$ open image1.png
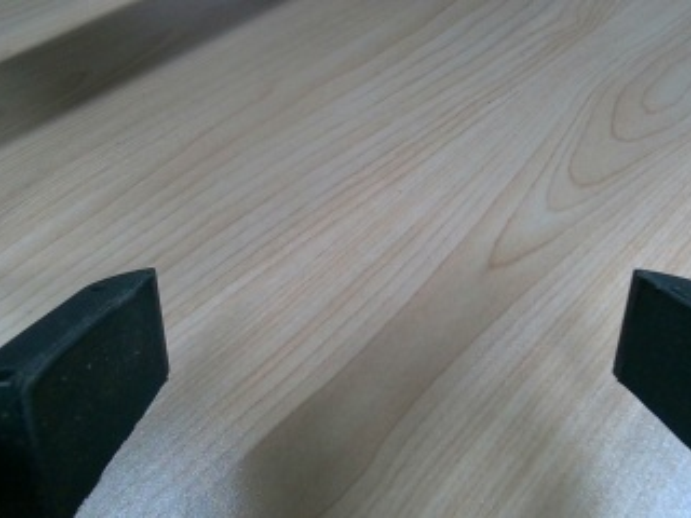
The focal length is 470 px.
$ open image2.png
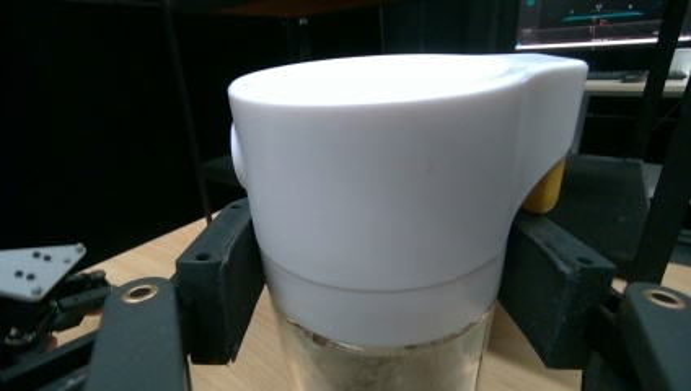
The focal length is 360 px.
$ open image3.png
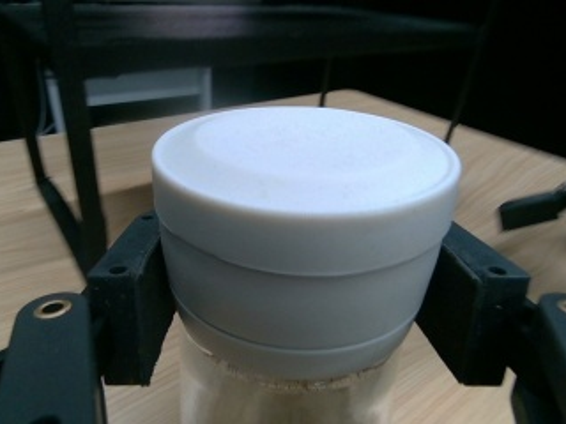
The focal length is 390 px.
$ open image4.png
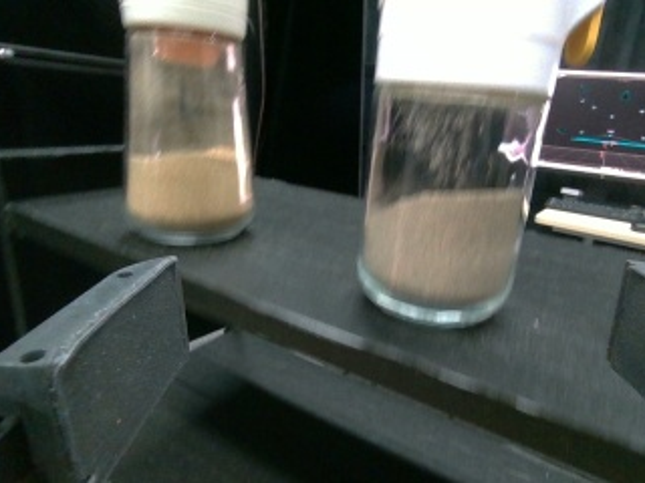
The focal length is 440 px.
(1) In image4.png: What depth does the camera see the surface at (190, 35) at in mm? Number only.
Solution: 185
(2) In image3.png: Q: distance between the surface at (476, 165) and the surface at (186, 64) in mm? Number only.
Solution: 403
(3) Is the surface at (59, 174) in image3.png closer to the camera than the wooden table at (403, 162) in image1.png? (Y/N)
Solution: N
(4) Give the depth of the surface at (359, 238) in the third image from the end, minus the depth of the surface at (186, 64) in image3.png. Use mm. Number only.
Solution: -131
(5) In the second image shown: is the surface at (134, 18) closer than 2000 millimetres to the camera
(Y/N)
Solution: Y
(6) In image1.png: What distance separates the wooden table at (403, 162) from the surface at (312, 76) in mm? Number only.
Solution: 127
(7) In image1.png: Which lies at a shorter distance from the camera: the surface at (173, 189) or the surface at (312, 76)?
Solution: surface at (173, 189)
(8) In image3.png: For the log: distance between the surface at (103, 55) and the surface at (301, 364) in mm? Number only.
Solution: 163
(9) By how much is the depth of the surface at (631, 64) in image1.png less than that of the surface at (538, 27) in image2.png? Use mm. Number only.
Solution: 1193
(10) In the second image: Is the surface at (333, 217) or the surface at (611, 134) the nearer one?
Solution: surface at (333, 217)
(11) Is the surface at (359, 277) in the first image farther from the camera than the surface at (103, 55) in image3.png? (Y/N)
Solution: Y
